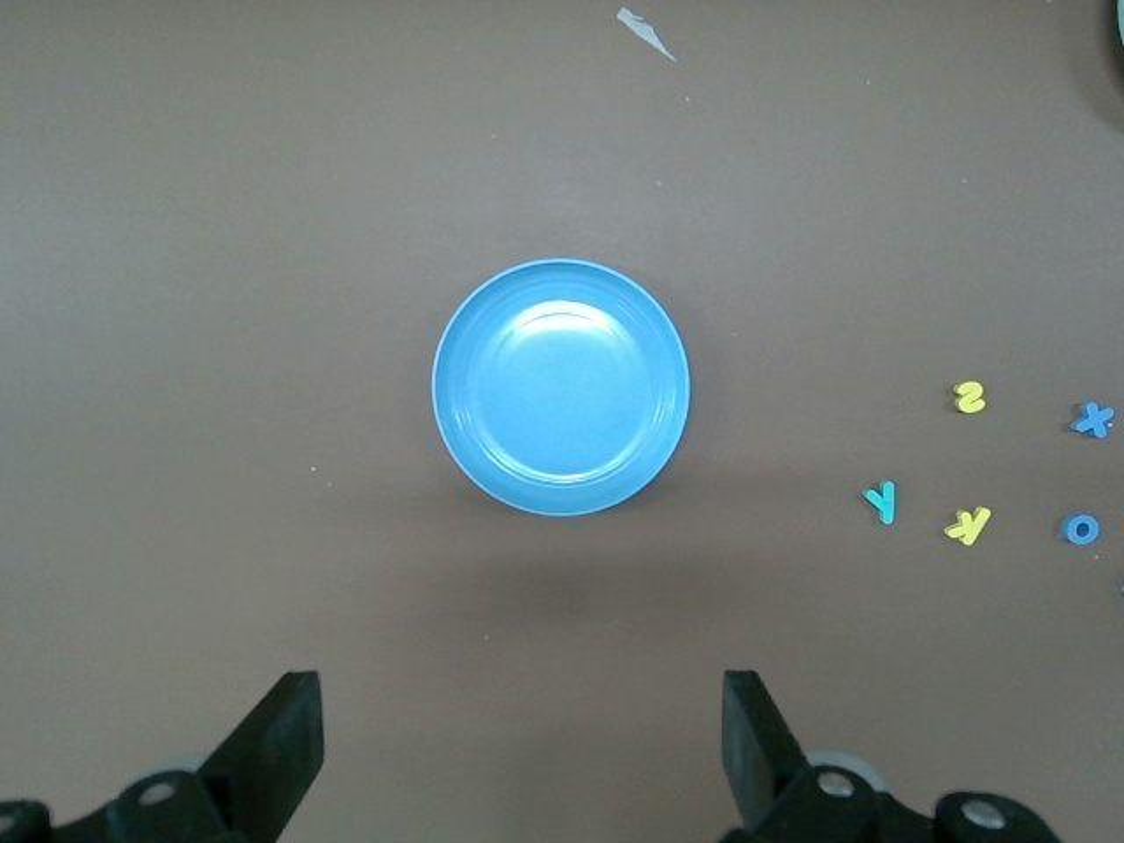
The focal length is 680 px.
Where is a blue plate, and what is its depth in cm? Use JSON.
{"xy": [559, 367], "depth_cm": 53.8}
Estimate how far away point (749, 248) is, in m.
0.528
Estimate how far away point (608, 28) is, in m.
0.512
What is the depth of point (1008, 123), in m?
0.512
